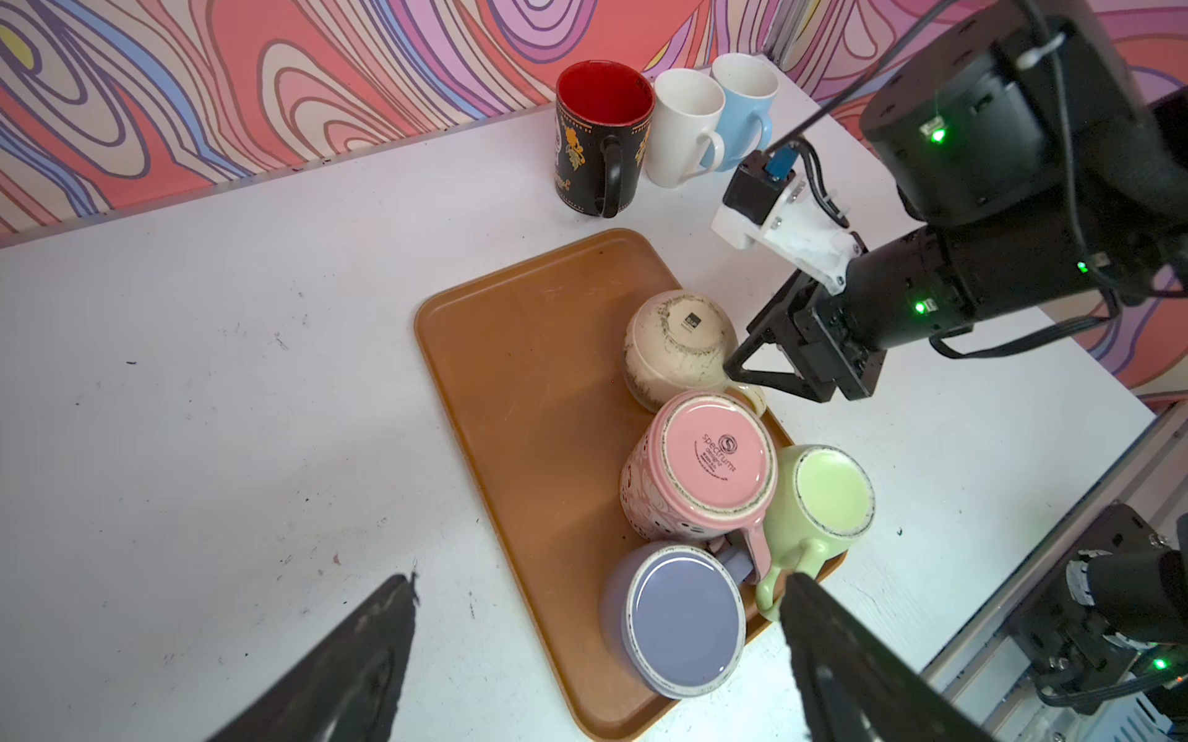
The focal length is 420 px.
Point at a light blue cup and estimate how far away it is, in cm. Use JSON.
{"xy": [748, 81], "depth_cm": 51.1}
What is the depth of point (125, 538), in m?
0.308
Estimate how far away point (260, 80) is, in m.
0.435
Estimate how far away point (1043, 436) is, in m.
0.437
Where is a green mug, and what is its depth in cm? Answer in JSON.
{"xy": [818, 516], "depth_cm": 26.5}
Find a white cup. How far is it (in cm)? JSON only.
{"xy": [690, 99], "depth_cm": 50.1}
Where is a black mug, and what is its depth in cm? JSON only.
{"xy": [604, 94], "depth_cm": 47.2}
